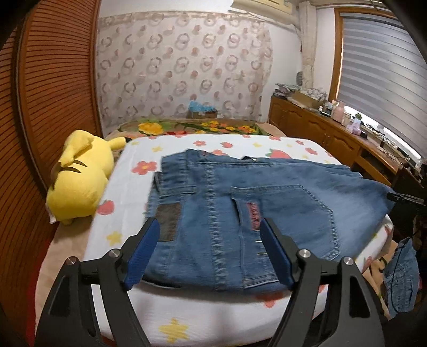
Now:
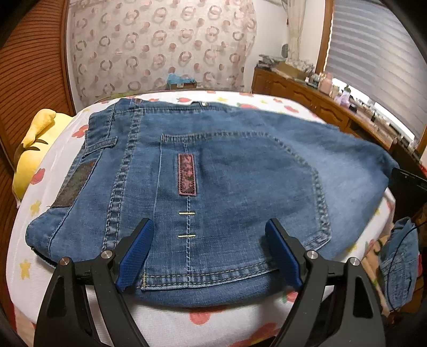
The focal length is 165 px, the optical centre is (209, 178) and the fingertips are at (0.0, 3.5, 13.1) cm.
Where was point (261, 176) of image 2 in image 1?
[298, 217]
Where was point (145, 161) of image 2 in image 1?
[224, 208]
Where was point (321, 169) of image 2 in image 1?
[335, 209]
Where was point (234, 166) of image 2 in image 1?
[282, 212]
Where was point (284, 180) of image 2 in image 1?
[311, 219]
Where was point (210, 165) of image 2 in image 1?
[268, 212]
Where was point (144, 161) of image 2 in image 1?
[223, 208]
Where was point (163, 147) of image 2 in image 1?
[233, 197]
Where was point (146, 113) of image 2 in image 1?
[216, 167]
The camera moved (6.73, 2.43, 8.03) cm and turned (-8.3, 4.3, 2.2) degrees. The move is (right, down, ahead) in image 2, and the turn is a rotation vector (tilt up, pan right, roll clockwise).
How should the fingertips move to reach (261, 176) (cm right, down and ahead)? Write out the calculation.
Same point in image 1: (298, 217)
Lens distortion: too large to triangulate
Estimated depth ≈ 14.8 cm
Right of the camera = (x − centre x) × depth ÷ focal length = (261 − 209) × 14.8 ÷ 165 = 4.7 cm
Down from the camera = (y − centre y) × depth ÷ focal length = (176 − 178) × 14.8 ÷ 165 = -0.2 cm
From the fingertips = (right, down, depth) − fingertips = (4.7, -0.2, 14.8) − (0.0, 3.5, 13.1) = (4.7, -3.7, 1.7) cm
Is that point where the fingertips would close? no
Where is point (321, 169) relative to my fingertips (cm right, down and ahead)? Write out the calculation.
Same point in image 1: (335, 209)
Lens distortion: too large to triangulate
Estimated depth ≈ 16.3 cm
Right of the camera ≈ 13.4 cm
Down from the camera ≈ -1.1 cm
From the fingertips = (right, down, depth) − fingertips = (13.4, -1.1, 16.3) − (0.0, 3.5, 13.1) = (13.4, -4.6, 3.2) cm
Is that point where the fingertips would close? no
